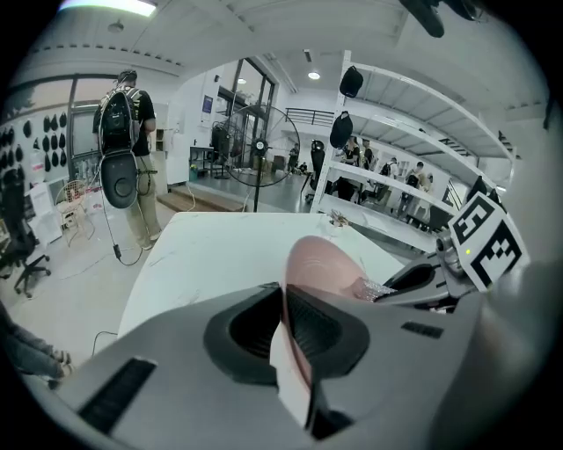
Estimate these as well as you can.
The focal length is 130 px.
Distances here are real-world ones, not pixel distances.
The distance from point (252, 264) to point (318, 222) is 352 millimetres.
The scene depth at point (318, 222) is 534 millimetres.
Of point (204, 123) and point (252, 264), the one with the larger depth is point (204, 123).
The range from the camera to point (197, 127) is 2587 millimetres.
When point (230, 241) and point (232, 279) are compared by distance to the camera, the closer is point (232, 279).
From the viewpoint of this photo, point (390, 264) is 340 millimetres away.
